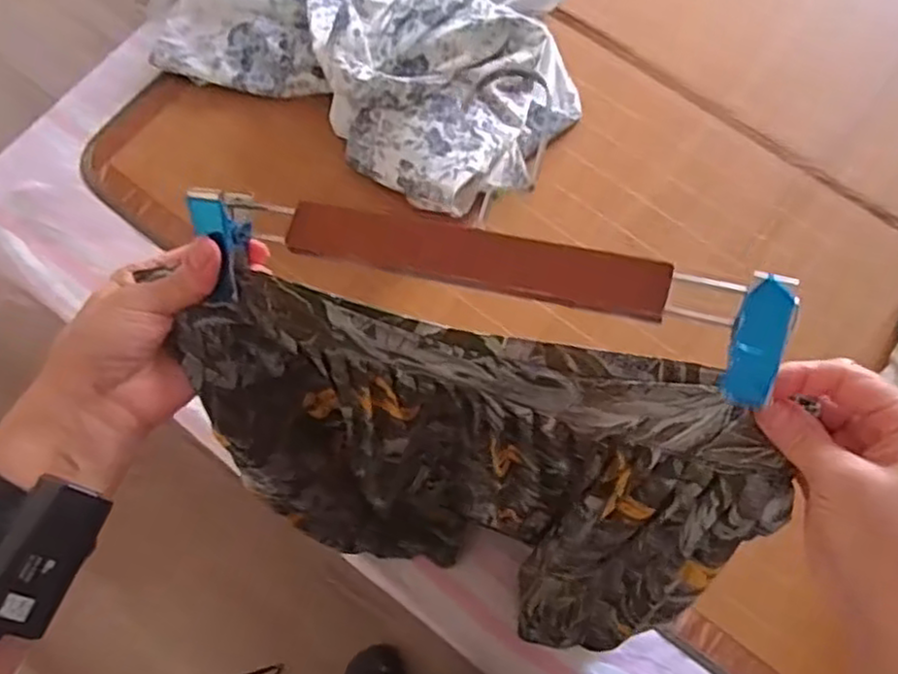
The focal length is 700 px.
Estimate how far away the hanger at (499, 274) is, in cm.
35.3
